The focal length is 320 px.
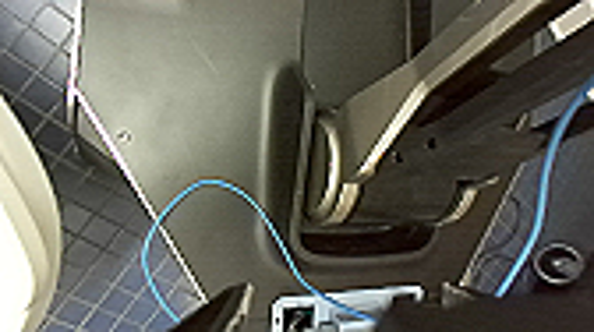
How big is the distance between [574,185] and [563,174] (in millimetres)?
76

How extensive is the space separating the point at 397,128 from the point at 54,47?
601 millimetres

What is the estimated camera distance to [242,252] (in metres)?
0.358

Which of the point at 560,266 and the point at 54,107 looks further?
the point at 560,266

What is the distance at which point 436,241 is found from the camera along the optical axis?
1.479 ft

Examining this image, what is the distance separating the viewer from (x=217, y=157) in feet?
1.128

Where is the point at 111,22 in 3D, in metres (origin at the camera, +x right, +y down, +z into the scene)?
(-0.179, -0.150, 0.311)

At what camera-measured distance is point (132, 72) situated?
0.317 m

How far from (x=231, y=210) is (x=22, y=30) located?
50.7 centimetres

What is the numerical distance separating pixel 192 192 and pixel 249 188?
61 mm

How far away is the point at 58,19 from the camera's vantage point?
53.8 centimetres

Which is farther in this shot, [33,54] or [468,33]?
[33,54]

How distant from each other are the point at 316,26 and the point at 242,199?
10.07 inches

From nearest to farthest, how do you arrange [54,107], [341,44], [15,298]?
[15,298]
[341,44]
[54,107]

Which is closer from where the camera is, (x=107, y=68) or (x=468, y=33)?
(x=468, y=33)

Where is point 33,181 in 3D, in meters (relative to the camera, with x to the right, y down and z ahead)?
(-0.172, 0.005, 0.209)

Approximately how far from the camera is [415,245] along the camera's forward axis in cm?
42.3

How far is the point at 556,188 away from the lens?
105.5cm

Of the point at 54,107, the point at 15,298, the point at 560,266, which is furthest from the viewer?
the point at 560,266

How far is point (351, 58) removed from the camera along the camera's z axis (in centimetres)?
44.6

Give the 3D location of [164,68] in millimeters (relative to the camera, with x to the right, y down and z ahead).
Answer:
(-133, -110, 328)

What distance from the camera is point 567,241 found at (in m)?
1.106

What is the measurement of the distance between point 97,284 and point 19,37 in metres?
0.459
